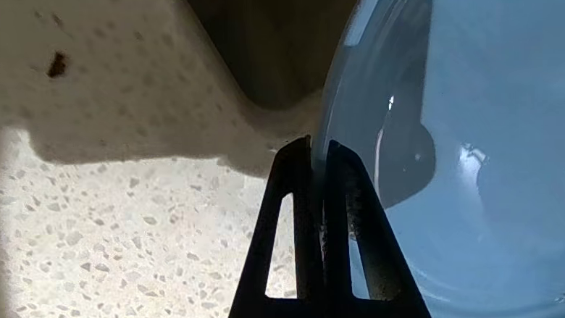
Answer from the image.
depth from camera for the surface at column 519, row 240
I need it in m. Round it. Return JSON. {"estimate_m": 0.17}
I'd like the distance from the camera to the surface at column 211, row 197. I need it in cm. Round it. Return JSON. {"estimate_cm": 16}
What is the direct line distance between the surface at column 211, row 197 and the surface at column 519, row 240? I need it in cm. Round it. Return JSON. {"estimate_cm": 11}
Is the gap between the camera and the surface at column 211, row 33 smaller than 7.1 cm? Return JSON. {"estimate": false}
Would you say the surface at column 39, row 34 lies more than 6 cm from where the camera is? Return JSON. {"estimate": true}
